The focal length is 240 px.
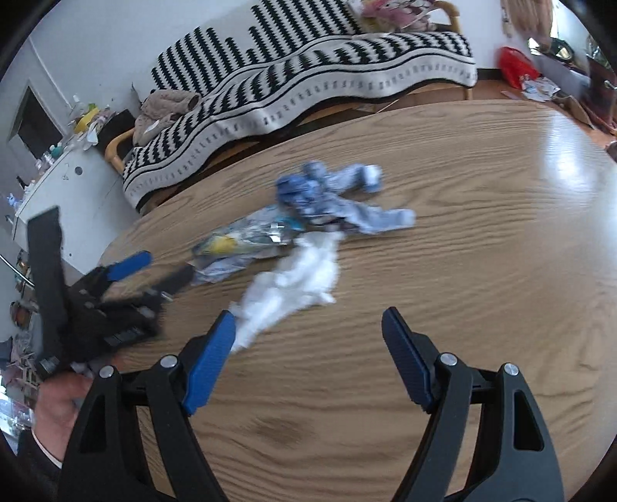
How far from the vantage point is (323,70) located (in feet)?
1.992

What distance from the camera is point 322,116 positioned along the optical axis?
29.79 inches

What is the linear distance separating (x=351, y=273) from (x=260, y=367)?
105 millimetres

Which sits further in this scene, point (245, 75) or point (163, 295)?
point (245, 75)

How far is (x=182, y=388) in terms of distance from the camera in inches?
2.43

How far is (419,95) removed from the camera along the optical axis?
675 mm

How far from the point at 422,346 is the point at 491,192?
190mm

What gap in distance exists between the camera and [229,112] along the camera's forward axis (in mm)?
687

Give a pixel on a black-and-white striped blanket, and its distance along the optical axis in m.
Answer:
(309, 77), 0.624 m

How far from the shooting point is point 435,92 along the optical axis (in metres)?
0.666

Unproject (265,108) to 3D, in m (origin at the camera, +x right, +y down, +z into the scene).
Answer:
(-0.150, -0.490, 0.684)

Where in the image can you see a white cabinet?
(65, 185)

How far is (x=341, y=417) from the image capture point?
12.9 cm

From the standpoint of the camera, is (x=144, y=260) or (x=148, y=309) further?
(x=144, y=260)

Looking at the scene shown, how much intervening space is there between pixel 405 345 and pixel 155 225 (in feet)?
1.493

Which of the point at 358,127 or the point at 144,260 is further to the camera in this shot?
the point at 358,127

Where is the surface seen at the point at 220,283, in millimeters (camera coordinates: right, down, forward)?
(-93, 31, 233)

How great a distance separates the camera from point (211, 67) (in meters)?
0.901

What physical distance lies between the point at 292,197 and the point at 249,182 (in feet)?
0.468

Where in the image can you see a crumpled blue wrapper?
(327, 196)
